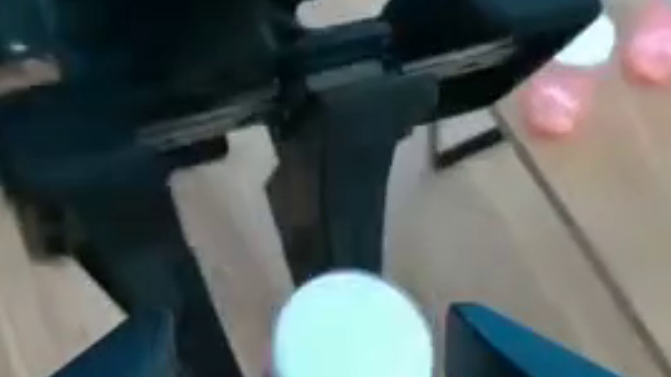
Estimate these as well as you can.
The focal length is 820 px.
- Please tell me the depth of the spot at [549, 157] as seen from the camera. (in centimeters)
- 35.5cm
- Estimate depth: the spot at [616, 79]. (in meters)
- 0.368m
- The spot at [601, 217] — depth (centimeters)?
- 34.2cm
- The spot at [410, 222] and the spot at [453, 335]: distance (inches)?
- 15.9in
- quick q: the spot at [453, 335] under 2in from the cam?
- No
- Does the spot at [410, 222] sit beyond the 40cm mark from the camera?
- Yes
